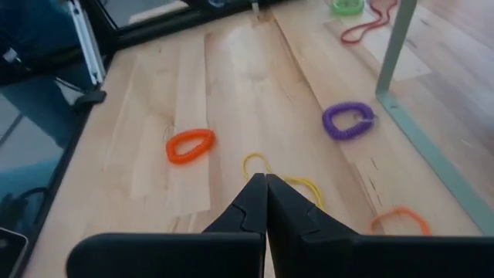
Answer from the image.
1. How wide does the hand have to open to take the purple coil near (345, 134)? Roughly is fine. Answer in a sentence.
In reality, the purple coil near (345, 134) is 5 centimetres wide.
